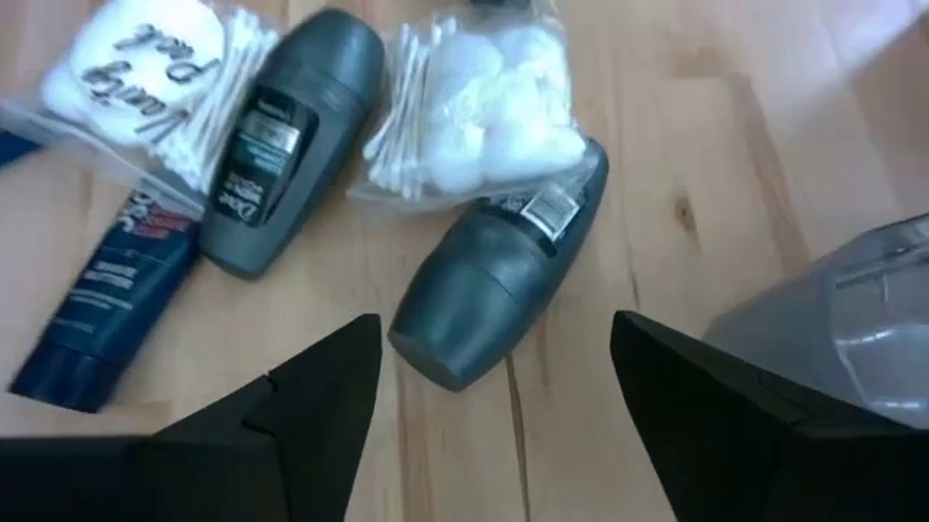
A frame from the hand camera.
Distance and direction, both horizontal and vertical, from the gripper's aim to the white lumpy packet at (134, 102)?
left by 14.2 centimeters, up by 4.8 centimeters
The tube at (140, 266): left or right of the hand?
left
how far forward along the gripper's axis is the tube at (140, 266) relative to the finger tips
7.3 centimeters
